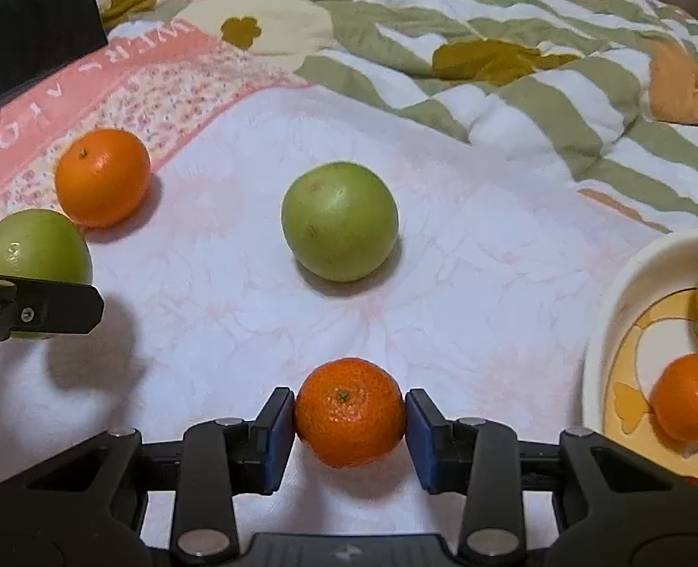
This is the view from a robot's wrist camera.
1. I need to know which of the spot at (599, 560) and the spot at (192, 102) is farther from the camera.
spot at (192, 102)
2. What's the z-distance of the spot at (673, 187) from the camera, in inches? Number only.
20.5
3. distance the spot at (228, 518) and the spot at (186, 361)
Report lengths in inches. Number only.
6.3
4. From where this photo was taken, how far away is the spot at (69, 379), in inches? Number only.
8.2
5. what is distance of the spot at (185, 379) to the camera
Report lengths in inches. Number only.
8.2
6. I'd like to know which is nearer the camera: the spot at (186, 361) or the spot at (228, 518).
spot at (228, 518)
7. What's the 3D distance the spot at (599, 560) to the spot at (185, 379), in inches? Number only.
7.5
